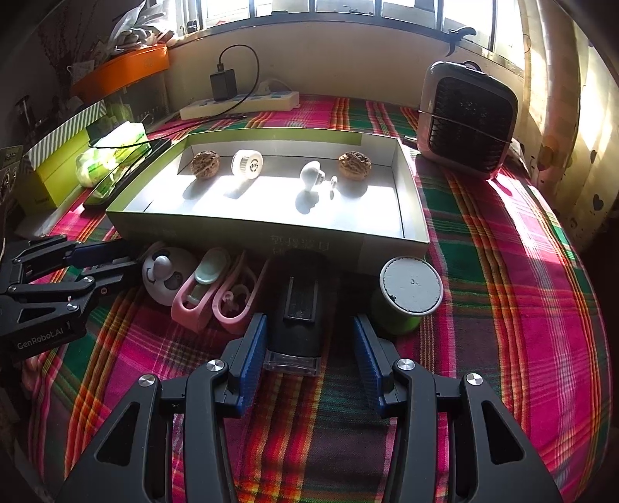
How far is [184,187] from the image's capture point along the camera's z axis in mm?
216

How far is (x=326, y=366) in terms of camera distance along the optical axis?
11.4cm

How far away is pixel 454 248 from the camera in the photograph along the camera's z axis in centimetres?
16.1

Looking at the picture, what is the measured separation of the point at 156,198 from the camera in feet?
0.676

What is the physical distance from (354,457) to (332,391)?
0.037 m

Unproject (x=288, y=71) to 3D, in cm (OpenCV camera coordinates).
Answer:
(-4.3, -42.8, 41.7)

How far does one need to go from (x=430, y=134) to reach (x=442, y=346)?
8.94 inches

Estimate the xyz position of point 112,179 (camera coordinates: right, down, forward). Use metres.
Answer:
(-0.309, -0.126, 0.266)

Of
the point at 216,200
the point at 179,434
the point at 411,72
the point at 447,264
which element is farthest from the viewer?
the point at 411,72

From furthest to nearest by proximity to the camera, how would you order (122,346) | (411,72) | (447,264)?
(411,72)
(447,264)
(122,346)

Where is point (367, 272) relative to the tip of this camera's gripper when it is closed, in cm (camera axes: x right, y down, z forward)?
(3.6, -2.9, 1.3)

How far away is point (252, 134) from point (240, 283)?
17.8 cm

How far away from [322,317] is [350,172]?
0.141 m

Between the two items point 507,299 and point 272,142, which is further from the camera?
point 272,142

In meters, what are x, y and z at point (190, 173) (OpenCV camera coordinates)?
(-0.132, -0.097, 0.233)

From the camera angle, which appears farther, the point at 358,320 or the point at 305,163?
the point at 305,163

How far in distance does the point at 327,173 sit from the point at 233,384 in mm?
199

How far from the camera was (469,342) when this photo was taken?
0.115m

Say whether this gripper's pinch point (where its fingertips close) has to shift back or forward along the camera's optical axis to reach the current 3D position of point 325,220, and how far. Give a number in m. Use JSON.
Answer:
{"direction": "forward", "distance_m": 0.048}

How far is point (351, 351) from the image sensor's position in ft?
0.387

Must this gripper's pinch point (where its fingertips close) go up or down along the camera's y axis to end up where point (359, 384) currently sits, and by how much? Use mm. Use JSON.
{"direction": "down", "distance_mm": 26}

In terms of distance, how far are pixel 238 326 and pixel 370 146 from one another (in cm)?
20.5

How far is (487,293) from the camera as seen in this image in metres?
0.134

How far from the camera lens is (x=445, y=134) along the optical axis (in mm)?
208

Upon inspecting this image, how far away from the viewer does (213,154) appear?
0.209 m

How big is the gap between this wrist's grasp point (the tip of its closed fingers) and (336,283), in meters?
0.032

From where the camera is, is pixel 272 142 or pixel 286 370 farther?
pixel 272 142
